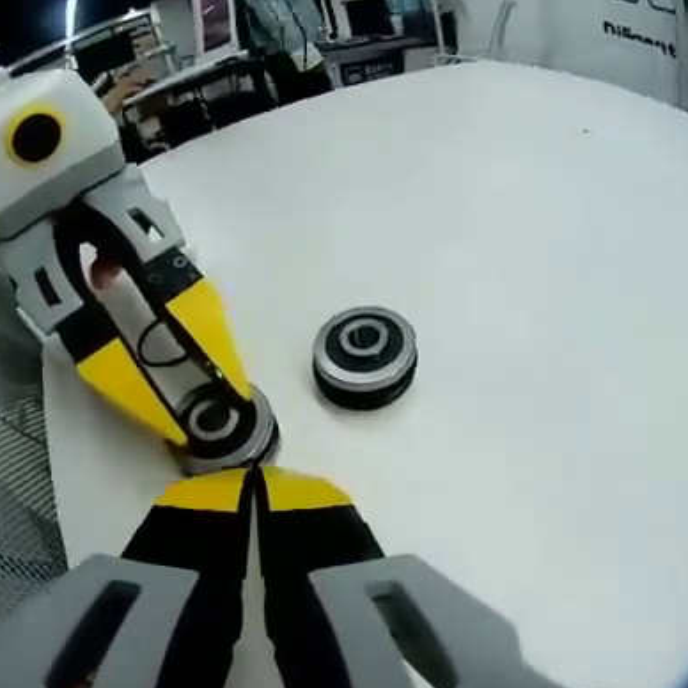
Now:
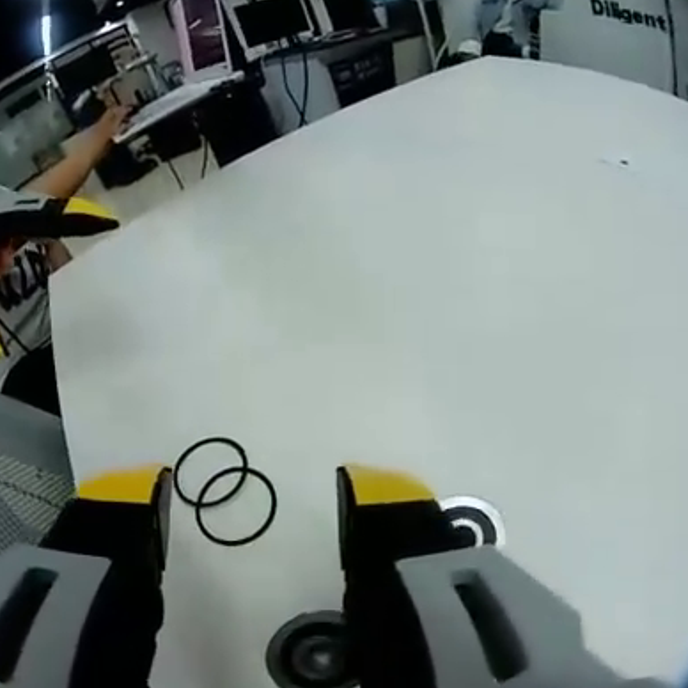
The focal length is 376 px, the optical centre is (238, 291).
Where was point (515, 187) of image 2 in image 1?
[469, 140]
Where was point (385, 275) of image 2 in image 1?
[334, 190]
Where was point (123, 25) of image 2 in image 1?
[146, 14]
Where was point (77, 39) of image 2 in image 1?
[100, 24]
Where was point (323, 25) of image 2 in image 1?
[341, 30]
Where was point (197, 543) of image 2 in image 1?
hidden
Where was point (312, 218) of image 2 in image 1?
[284, 158]
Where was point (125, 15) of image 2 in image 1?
[149, 3]
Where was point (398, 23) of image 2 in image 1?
[412, 32]
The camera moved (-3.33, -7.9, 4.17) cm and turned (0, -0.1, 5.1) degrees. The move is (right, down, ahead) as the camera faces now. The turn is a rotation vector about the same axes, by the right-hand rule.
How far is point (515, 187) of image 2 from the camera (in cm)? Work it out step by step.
In image 1: (469, 140)
Lens distortion: too large to triangulate
Depth by eye ~ 27.1 cm
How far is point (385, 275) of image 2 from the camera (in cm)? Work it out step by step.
In image 1: (334, 190)
Lens distortion: too large to triangulate
Depth by eye ~ 25.4 cm
